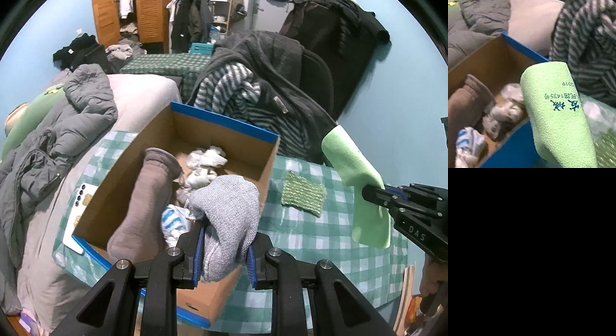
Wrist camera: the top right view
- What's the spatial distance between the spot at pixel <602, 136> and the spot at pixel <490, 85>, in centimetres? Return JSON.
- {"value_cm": 27.1}
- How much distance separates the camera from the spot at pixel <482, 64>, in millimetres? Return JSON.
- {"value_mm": 416}
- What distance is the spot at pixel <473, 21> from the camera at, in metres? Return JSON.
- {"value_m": 1.074}
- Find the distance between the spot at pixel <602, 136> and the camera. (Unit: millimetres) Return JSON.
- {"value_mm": 293}
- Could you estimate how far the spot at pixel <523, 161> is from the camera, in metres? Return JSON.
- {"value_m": 0.284}
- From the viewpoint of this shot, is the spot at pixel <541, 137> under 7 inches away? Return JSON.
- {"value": true}
